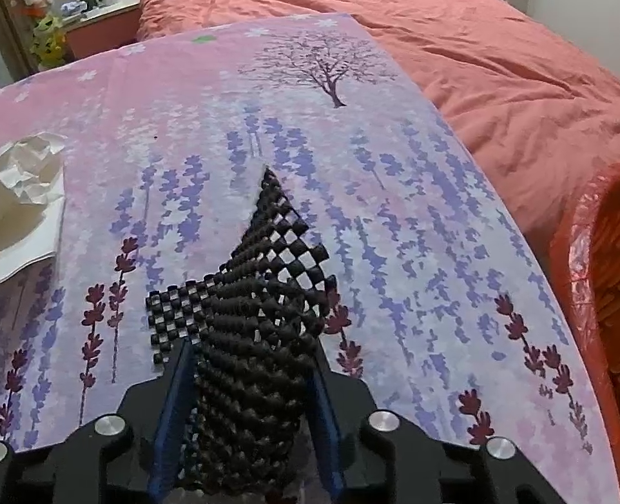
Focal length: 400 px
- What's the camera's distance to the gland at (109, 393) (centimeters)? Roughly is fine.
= No gland in view.
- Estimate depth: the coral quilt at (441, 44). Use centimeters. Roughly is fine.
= 89
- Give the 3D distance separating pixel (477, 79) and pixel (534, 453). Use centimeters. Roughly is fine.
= 85
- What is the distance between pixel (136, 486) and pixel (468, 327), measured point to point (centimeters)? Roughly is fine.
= 12
